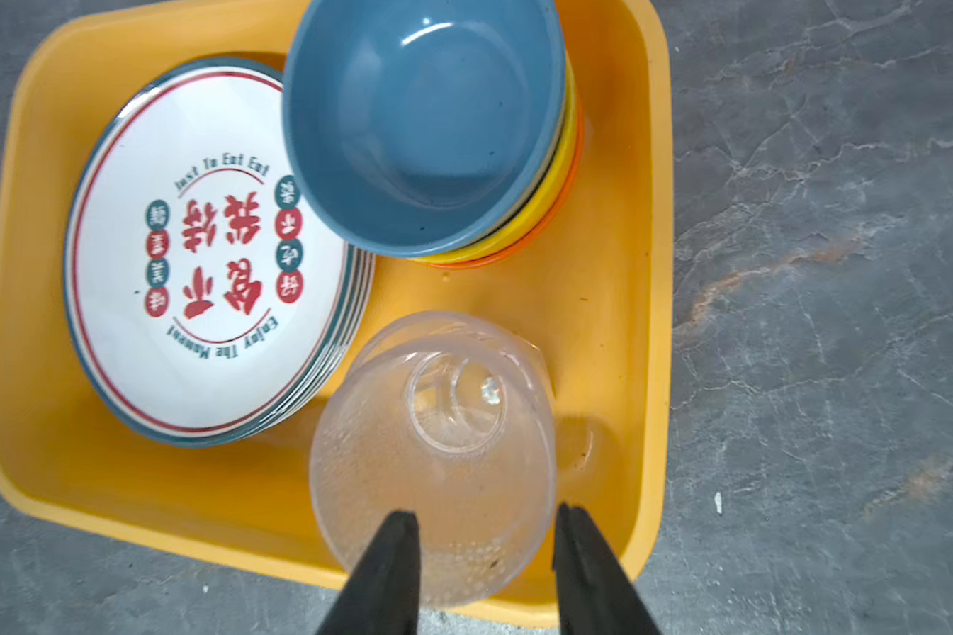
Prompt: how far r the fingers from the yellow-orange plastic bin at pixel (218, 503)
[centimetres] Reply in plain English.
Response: roughly 21.2 centimeters

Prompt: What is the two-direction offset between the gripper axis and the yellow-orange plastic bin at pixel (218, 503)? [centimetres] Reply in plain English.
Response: Go 13.4 centimeters to the left and 12.6 centimeters down.

